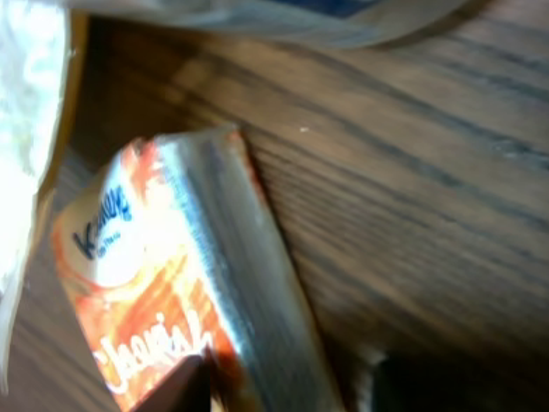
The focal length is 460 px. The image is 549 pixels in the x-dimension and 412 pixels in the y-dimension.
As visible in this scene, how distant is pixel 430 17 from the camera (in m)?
0.07

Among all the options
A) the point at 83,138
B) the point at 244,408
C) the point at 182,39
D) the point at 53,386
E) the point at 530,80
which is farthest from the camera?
the point at 53,386

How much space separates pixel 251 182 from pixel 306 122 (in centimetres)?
1.9

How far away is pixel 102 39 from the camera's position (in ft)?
0.44

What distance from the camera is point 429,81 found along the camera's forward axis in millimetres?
77

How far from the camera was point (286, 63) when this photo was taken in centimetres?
9.5

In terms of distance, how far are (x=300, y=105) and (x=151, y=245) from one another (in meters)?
0.04

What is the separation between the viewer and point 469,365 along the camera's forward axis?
0.08m

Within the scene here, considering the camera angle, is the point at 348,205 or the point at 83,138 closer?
the point at 348,205

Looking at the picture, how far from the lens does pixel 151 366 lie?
0.337ft

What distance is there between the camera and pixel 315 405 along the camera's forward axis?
9.5 cm

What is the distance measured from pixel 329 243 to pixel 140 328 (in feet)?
0.15

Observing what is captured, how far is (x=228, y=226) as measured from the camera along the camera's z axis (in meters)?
0.09

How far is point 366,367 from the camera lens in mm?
97

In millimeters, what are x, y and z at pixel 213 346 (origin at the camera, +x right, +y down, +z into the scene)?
(-12, 28, 89)

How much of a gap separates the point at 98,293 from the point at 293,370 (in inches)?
2.01

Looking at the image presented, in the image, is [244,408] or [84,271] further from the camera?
[84,271]

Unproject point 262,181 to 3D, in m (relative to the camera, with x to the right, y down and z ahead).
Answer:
(-0.003, -0.006, 0.106)

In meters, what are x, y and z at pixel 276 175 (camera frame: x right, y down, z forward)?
(0.001, -0.007, 0.103)

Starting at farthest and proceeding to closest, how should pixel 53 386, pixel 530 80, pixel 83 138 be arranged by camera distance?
pixel 53 386, pixel 83 138, pixel 530 80

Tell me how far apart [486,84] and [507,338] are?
4.4 centimetres

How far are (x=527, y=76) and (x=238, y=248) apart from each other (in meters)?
0.06
